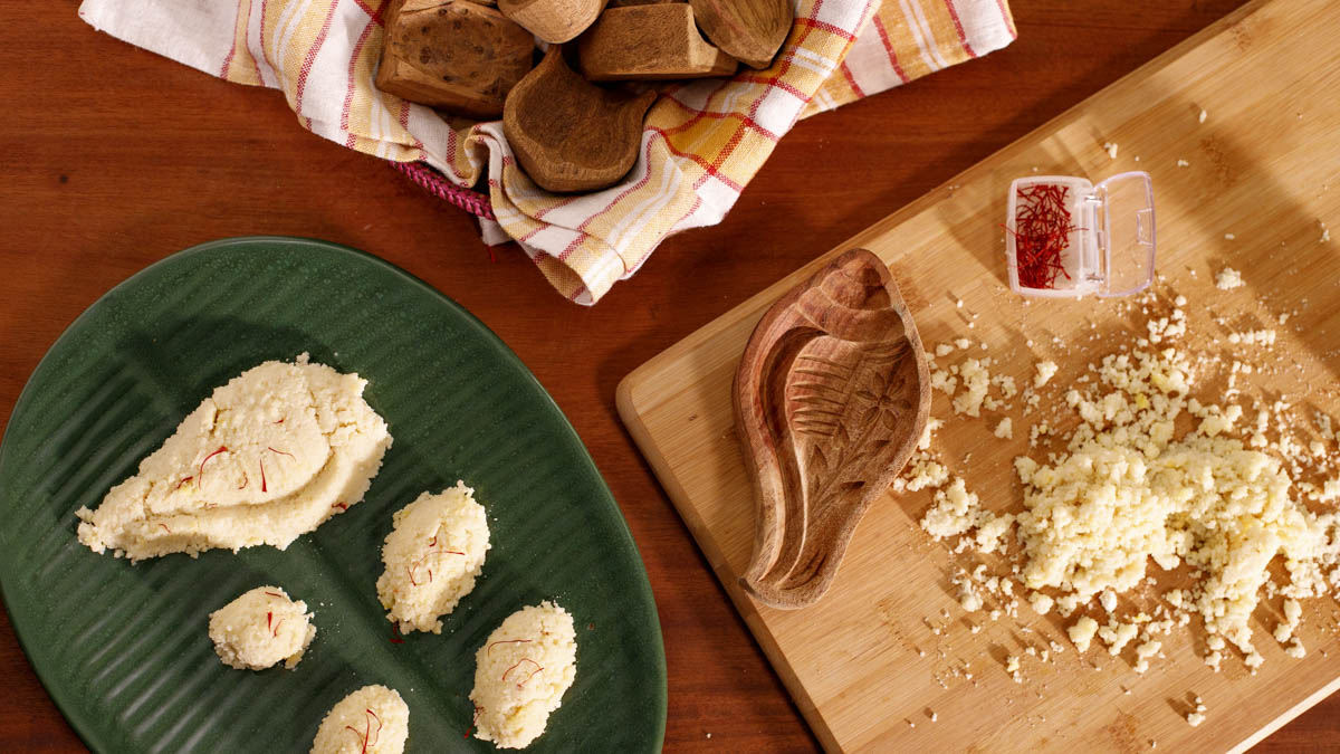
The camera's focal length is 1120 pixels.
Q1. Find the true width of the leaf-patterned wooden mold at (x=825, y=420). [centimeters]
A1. Approximately 6.6 cm.

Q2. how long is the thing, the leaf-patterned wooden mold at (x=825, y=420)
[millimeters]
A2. I'd put the leaf-patterned wooden mold at (x=825, y=420) at 129 mm.

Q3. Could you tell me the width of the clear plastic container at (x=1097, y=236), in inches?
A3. About 2.2 in, judging by the image.

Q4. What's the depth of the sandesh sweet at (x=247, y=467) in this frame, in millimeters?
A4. It's 381 mm away.

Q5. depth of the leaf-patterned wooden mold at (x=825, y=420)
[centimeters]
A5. About 40.3 cm.

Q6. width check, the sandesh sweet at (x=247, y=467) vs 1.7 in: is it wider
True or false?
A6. true

